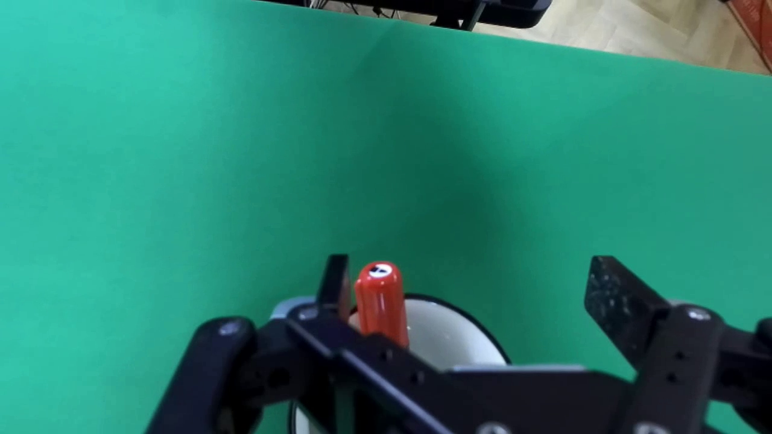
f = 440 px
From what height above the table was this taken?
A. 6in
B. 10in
B. 10in
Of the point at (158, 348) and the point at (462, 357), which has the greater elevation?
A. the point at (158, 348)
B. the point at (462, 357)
B. the point at (462, 357)
